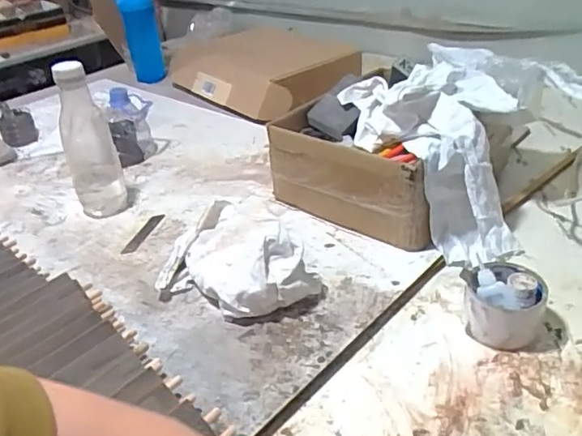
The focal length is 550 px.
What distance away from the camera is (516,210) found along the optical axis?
2.599ft

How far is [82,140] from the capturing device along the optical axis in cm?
86.5

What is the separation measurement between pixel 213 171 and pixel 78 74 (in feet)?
0.937

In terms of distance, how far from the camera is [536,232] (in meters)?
0.751

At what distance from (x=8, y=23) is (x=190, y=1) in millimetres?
822

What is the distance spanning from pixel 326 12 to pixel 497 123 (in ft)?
3.246

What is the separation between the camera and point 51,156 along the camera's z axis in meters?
1.123

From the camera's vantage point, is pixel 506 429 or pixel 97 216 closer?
pixel 506 429

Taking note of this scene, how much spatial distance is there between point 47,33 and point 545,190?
89.24 inches

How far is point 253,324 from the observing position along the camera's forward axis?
627mm

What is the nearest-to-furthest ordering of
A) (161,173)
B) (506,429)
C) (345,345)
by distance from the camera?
1. (506,429)
2. (345,345)
3. (161,173)

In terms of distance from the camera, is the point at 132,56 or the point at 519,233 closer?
the point at 519,233

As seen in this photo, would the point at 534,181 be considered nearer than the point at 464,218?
No

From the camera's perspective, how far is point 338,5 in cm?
149.3

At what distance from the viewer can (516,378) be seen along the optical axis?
1.810 ft

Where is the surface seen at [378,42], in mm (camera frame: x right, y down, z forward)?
(248, -495, 1542)

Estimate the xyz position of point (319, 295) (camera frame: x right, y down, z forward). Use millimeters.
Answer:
(34, 92, 653)

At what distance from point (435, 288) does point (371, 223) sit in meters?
0.127

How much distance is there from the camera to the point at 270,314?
2.074 feet

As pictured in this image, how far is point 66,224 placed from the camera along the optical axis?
34.23 inches

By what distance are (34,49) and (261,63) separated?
64.09 inches

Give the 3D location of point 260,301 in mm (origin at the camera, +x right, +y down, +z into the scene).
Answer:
(-34, 94, 615)

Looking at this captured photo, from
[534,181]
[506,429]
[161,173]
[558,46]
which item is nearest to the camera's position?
[506,429]
